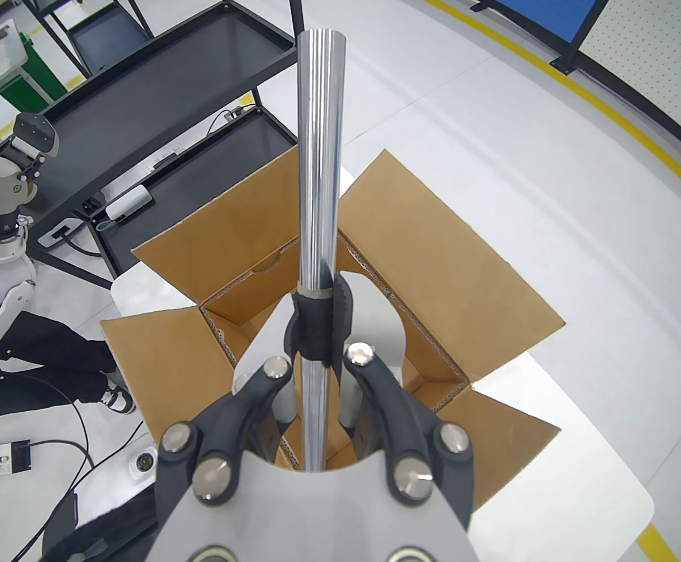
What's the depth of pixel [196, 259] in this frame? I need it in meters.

0.325 m

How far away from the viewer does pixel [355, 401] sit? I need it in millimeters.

84 mm

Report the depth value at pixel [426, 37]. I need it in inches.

69.0 in

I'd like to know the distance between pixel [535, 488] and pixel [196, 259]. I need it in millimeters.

625 mm

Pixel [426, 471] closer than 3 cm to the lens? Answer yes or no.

No

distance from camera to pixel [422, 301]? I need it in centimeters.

34.8 cm

